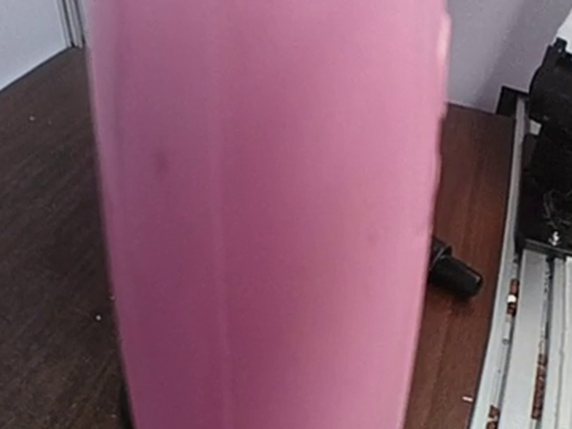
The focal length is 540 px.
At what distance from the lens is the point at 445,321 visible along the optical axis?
0.381 metres

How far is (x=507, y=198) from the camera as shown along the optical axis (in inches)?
19.61

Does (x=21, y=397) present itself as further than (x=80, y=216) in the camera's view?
No

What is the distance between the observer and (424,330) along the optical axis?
1.234ft

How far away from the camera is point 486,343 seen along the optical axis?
365 mm

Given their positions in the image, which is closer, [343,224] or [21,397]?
[343,224]

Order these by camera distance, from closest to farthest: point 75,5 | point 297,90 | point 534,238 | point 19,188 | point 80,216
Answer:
point 297,90, point 534,238, point 80,216, point 19,188, point 75,5

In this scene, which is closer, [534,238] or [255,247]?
[255,247]

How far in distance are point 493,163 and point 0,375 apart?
0.507 m

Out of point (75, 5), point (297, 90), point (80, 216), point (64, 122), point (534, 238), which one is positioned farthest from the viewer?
point (75, 5)

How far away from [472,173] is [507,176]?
0.040m

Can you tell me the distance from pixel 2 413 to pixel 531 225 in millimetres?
455

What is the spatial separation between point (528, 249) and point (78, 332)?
14.92 inches

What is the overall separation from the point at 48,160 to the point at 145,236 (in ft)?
1.897

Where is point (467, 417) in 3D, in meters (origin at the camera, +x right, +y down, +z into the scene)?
(0.120, 0.129, 0.319)

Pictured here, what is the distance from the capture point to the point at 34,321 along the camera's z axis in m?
0.378

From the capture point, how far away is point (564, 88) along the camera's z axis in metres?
0.404

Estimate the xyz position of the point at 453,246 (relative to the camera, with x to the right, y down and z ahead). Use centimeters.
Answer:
(14.4, 2.6, 44.5)

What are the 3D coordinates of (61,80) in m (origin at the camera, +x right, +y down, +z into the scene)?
(-0.327, -0.202, 0.727)

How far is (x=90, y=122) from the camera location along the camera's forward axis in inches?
24.40

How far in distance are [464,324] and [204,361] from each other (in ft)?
1.211

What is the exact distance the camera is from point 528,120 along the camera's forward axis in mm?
621

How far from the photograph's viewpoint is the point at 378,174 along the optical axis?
4.1 centimetres
